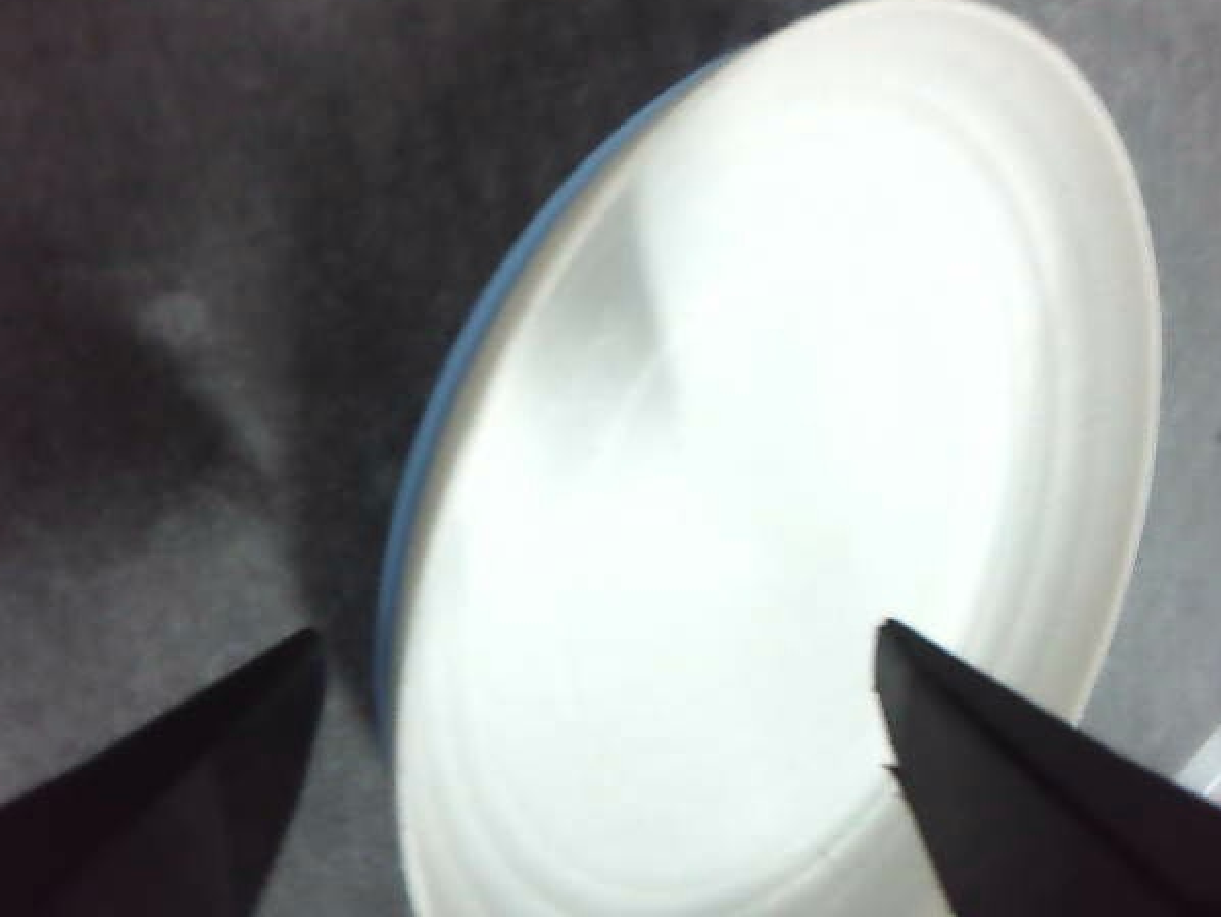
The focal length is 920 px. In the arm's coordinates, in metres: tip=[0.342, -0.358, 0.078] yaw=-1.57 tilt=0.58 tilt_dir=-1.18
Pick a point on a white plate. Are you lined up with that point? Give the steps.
White plate: pixel (817, 376)
Going straight down, the gripper lands at: (485, 573)
Gap right in the image ≈ 0.076 m
Gap up in the image ≈ 0.029 m
Image right, in the arm's axes = (cos(yaw), sin(yaw)) = (cos(-1.57), sin(-1.57)) = (0.001, -1.000)
Image up, in the arm's axes = (-sin(yaw), cos(yaw)) = (1.000, 0.001)
Move = gap right × image right + gap up × image up = 0.076 × (0.001, -1.000) + 0.029 × (1.000, 0.001) = (0.029, -0.076) m
New position = tip + move = (0.342, -0.358) + (0.029, -0.076) = (0.371, -0.434) m
Length of the move = √(0.029² + (-0.076)²) = 0.081 m
Lined up (within 0.02 m)? 0.081 ≥ 0.02, so no
